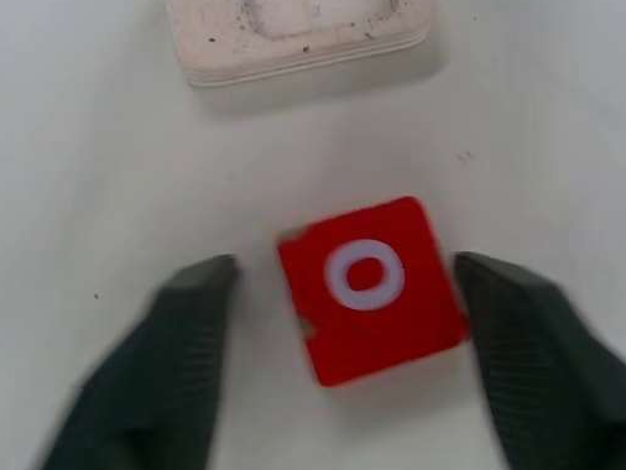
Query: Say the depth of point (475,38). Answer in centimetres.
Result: Looks like 11.7 centimetres.
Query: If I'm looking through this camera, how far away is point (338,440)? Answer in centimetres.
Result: It's roughly 9.6 centimetres from the lens.
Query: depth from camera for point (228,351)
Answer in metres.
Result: The depth is 0.100 metres.
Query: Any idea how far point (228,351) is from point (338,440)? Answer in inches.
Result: Straight line: 1.1 inches.
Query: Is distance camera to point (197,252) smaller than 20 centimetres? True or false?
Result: true
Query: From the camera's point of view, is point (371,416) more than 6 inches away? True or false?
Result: false
